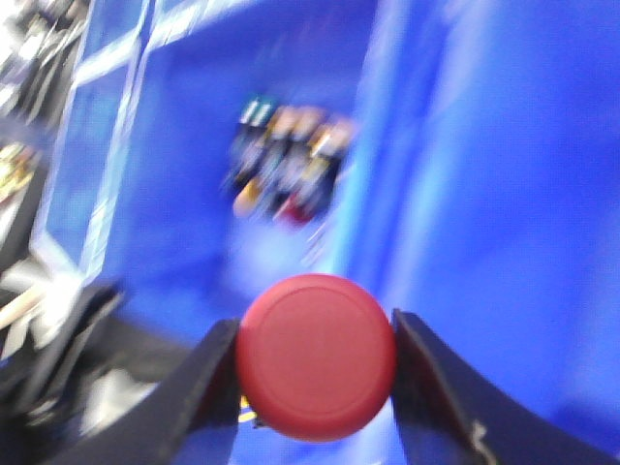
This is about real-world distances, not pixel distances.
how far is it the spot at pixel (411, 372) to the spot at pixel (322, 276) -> Estimated: 2.8 cm.
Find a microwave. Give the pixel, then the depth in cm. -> I don't see any microwave in this image.
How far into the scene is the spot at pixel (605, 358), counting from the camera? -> 29.3 cm or so.
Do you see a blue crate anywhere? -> yep
